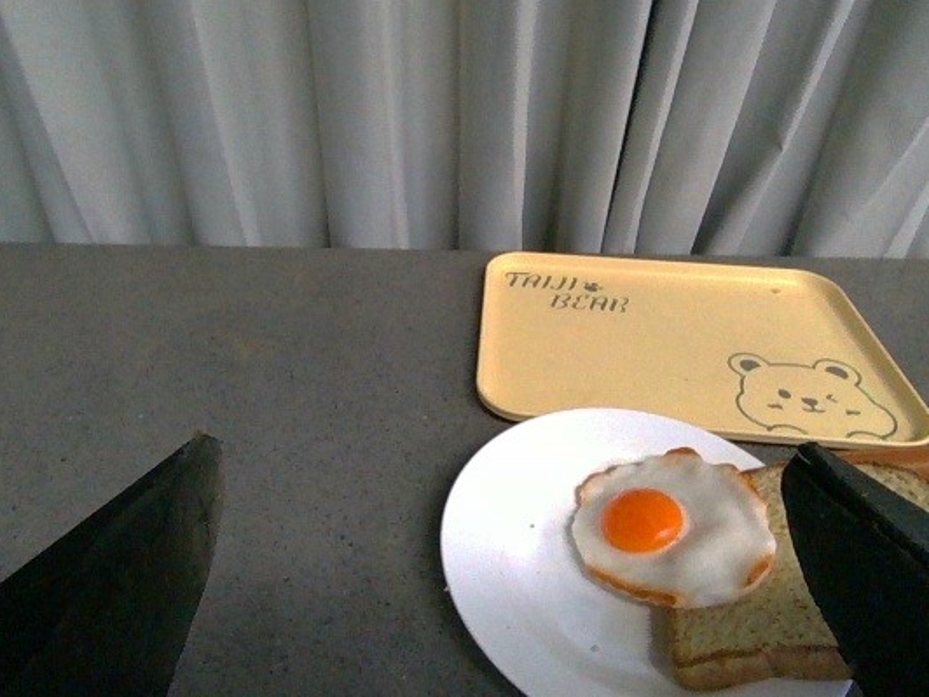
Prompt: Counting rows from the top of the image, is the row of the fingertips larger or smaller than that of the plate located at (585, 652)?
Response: smaller

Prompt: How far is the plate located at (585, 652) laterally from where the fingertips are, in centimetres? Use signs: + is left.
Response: -6

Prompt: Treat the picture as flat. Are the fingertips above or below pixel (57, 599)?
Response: above

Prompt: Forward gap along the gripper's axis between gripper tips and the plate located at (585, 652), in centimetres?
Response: 13

